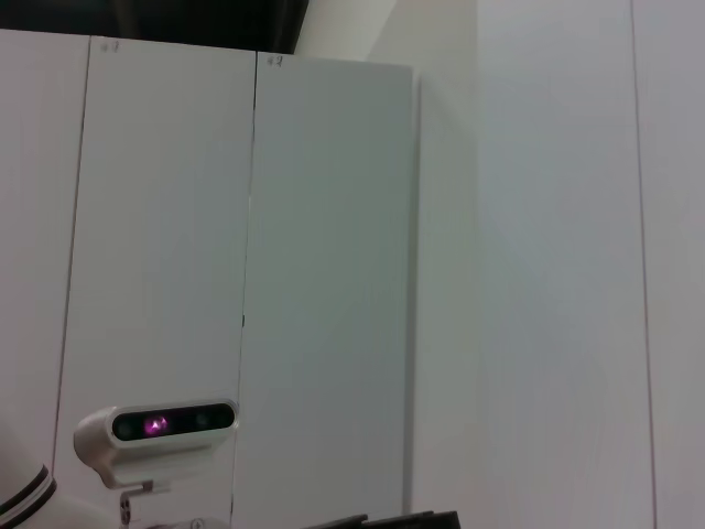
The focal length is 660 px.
Prompt: Camera distance of point (599, 114) (metres)? Answer in JSON.
Response: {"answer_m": 0.74}

Prompt: Point (388, 35) is how far from point (398, 336) (metres)? Answer in JSON.
Response: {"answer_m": 0.73}

Prompt: Can you estimate how far point (599, 114) is from point (600, 301) (metres)? Answer in JSON.
Response: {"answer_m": 0.21}

Prompt: How far is point (501, 338) from where the picture was taken (metres)? Answer in JSON.
Response: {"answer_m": 0.94}

